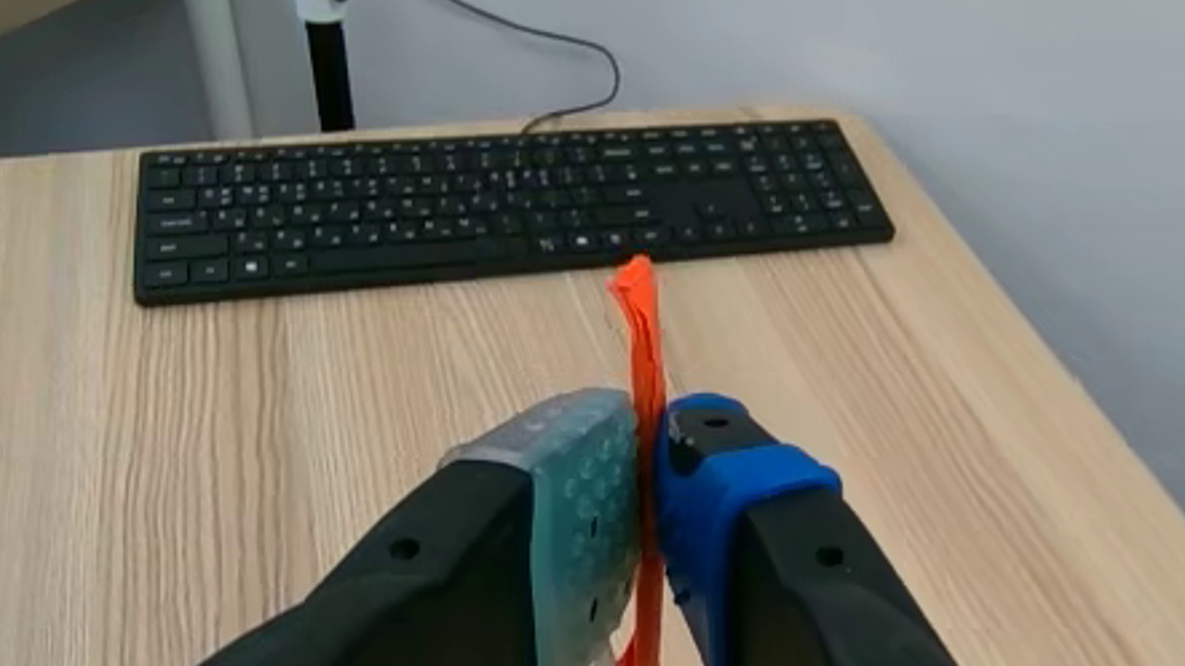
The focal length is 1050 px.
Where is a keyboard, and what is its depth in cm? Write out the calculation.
Pixel: (319, 215)
Endpoints: (136, 230), (868, 184)
Apparent size = sqrt((868 - 136)^2 + (230 - 184)^2) = 733 px
Actual size ≈ 41.6 cm
Depth = focal length * actual size / apparent size = 1050 * 41.6 / 733 = 59.6 cm
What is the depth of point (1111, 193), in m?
0.721
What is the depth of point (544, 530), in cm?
10.3
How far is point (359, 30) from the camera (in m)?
0.880
